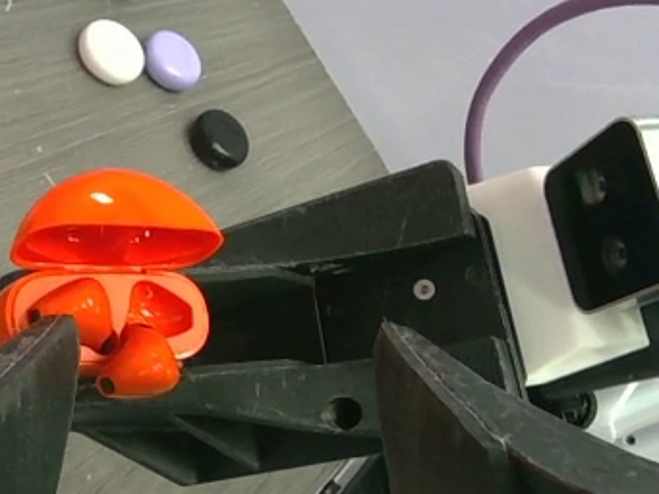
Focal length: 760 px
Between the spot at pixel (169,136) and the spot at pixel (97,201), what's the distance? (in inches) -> About 16.5 inches
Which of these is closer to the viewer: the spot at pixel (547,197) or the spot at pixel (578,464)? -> The spot at pixel (578,464)
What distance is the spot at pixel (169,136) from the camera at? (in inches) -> About 21.7 inches
